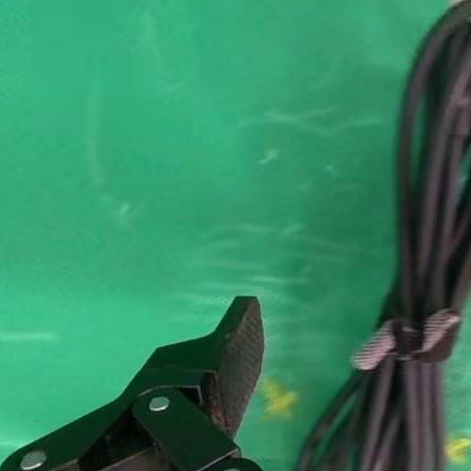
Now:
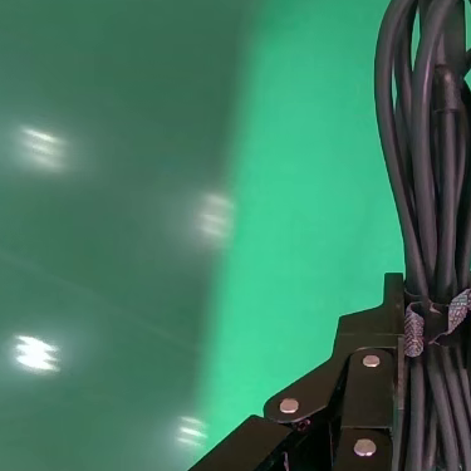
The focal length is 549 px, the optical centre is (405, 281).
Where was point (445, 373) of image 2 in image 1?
moved
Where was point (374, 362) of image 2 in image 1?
on the gripper
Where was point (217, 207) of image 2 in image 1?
out of view
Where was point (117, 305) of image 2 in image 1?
out of view
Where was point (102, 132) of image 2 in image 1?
out of view
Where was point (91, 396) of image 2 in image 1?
out of view
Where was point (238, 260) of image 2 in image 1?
out of view
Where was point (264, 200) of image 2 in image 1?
out of view
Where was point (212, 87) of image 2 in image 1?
out of view
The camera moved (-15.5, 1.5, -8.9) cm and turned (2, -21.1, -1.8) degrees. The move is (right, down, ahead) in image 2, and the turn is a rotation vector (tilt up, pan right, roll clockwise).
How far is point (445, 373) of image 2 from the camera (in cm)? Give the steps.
Match in image 1: it moved, so can't triangulate
Depth by eye ≈ 15.0 cm
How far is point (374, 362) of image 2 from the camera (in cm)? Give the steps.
Match in image 1: it moves with the camera, so can't triangulate
Depth by eye ≈ 12.1 cm
